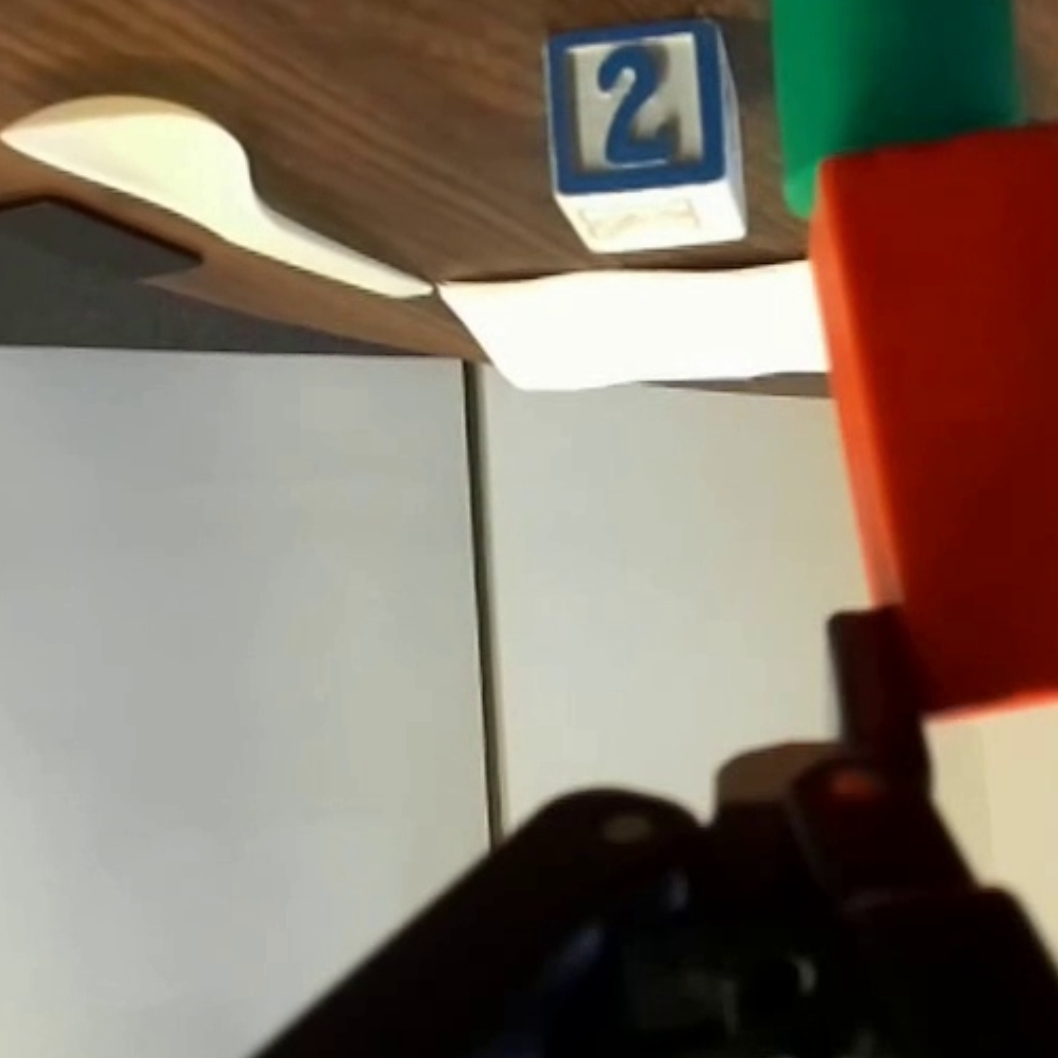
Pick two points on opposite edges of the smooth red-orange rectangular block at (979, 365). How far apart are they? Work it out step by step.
Physical span ≈ 5.9 cm
Endpoints: (932, 145), (1050, 696)
Apparent span = √((1050 - 932)² + (696 - 145)²) = 563 px
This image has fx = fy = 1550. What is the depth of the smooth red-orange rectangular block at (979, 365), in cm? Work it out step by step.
Depth = focal length × physical span / apparent span = 1550 × 5.9 / 563 = 16.2 cm
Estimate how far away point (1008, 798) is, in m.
1.892
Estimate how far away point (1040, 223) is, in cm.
16.3
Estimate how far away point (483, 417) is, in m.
1.751
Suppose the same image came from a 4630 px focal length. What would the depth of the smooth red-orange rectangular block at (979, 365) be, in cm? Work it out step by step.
Depth = focal length × physical span / apparent span = 4630 × 5.9 / 563 = 48.5 cm
